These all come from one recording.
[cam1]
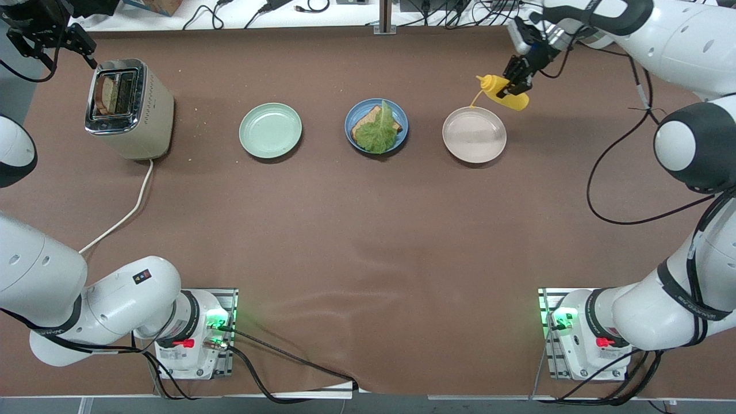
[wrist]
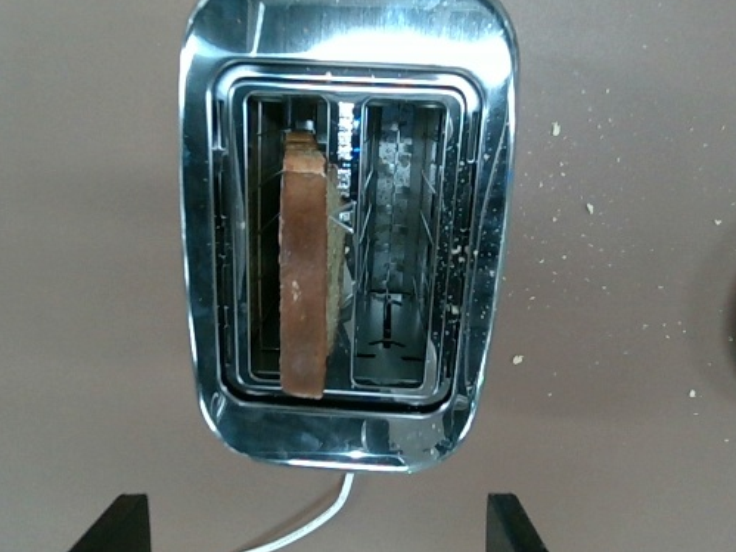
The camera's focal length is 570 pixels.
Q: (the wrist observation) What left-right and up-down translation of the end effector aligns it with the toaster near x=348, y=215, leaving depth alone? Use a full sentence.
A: Lining up the fingers on the toaster near x=348, y=215 means moving them 0.7 centimetres right and 8.7 centimetres up.
